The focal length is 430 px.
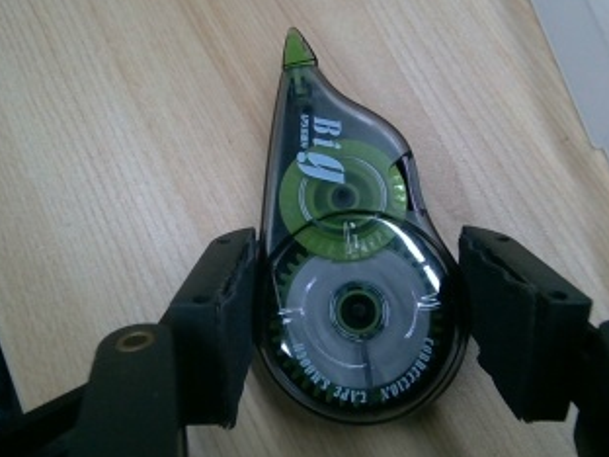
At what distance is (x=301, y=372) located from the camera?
0.261ft

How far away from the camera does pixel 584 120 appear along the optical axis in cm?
11.9

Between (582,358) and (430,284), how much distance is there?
0.027m

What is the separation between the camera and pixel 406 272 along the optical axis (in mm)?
82

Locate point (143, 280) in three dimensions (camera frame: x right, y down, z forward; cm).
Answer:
(-4.2, 1.4, 11.2)

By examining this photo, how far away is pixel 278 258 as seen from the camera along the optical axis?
8.5cm

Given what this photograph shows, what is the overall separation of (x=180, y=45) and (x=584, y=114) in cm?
12.3

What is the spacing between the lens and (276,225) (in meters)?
0.087

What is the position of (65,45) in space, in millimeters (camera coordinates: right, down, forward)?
(-74, -57, 134)

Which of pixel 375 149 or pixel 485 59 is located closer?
pixel 375 149

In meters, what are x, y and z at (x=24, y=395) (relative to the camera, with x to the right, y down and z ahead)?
(-0.069, 0.041, 0.106)

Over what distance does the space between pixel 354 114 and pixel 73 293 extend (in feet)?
0.278

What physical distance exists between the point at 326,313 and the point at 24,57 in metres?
0.126

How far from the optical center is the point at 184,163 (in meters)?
0.121

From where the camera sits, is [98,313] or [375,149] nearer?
[375,149]

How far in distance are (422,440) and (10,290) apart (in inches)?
4.37

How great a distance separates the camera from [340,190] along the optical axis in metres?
0.087

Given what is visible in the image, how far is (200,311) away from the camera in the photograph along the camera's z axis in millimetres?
66

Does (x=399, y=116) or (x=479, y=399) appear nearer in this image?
(x=479, y=399)

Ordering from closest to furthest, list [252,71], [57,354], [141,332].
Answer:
[141,332] < [57,354] < [252,71]

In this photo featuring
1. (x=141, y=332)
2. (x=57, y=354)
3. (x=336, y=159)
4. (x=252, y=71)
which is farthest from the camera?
(x=252, y=71)

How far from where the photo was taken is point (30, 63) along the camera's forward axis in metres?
0.133
